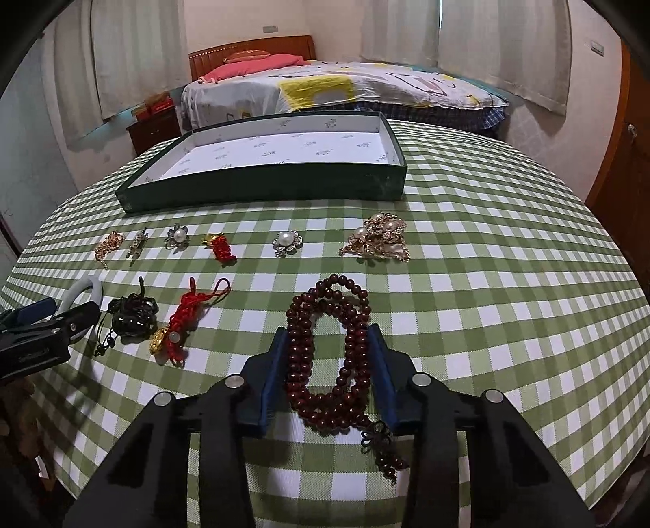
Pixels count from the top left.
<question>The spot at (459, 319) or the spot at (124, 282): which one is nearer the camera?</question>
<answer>the spot at (459, 319)</answer>
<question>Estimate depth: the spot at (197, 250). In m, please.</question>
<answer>approximately 0.181 meters</answer>
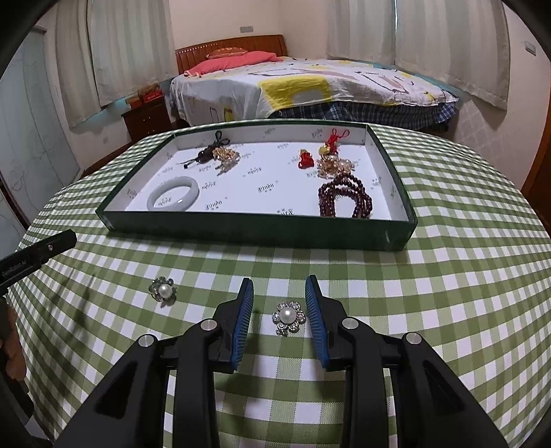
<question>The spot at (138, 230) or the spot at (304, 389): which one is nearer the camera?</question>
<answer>the spot at (304, 389)</answer>
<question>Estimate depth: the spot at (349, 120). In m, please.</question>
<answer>approximately 0.605 meters</answer>
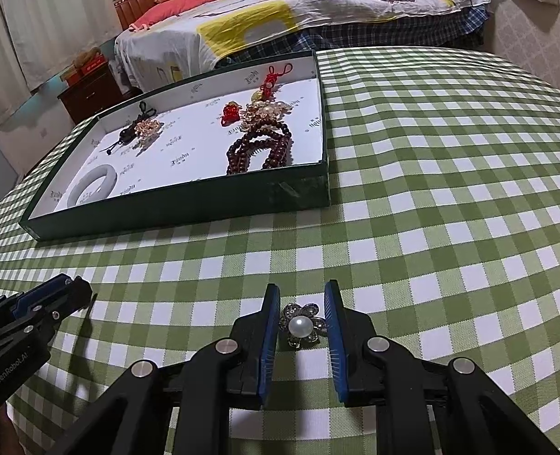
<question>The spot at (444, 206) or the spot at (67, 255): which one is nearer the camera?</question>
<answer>the spot at (444, 206)</answer>
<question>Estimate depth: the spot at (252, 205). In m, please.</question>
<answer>approximately 0.171 meters</answer>
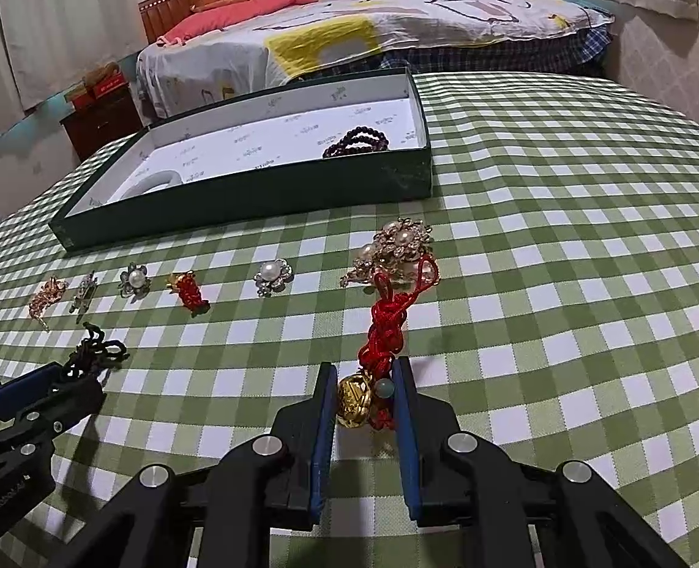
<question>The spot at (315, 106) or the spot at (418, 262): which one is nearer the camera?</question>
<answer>the spot at (418, 262)</answer>
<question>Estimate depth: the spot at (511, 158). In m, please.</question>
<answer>approximately 0.247 meters</answer>
